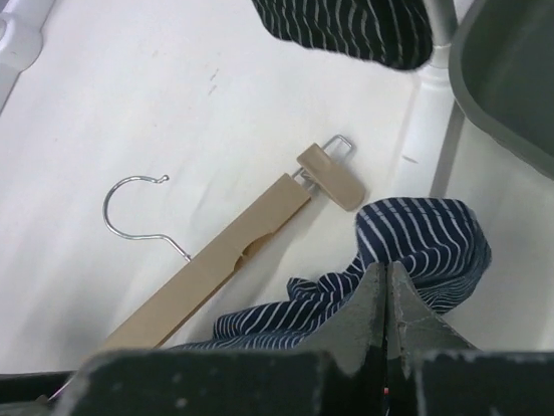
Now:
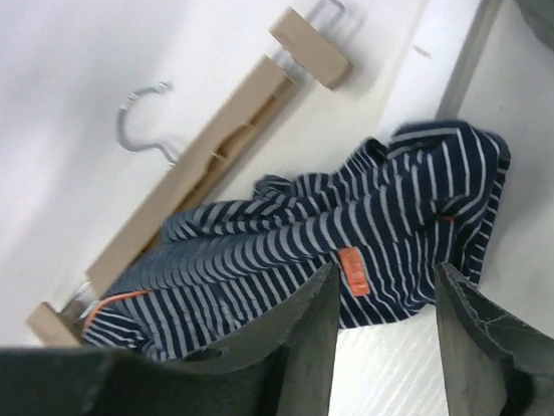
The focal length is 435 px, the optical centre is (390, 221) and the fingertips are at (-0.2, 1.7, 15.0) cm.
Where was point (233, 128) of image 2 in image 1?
[262, 234]
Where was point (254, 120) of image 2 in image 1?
[279, 229]
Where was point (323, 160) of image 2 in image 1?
[339, 262]
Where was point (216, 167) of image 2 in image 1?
[240, 264]
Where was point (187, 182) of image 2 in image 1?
[214, 277]
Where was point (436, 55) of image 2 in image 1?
[421, 161]
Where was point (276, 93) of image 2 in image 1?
[298, 209]
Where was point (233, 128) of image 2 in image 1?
[262, 234]
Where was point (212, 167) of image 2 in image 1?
[237, 265]
